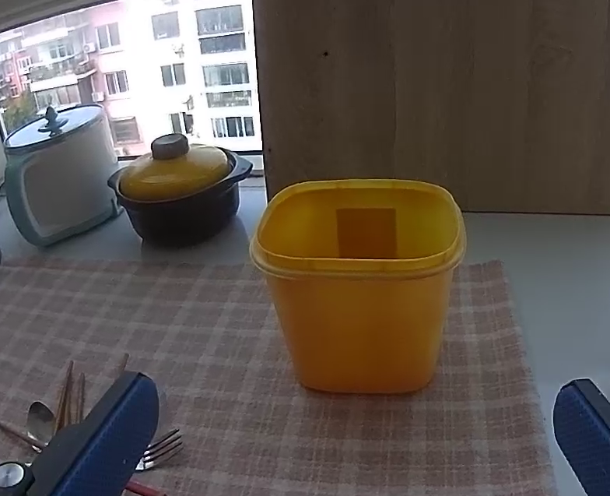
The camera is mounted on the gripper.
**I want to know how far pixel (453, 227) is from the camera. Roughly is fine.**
0.32 m

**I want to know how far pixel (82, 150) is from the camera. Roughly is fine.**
0.61 m

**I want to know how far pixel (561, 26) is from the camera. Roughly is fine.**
0.47 m

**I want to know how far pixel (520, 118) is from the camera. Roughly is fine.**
0.53 m

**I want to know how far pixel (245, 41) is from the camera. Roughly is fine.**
0.67 m

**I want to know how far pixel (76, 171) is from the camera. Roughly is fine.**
0.61 m

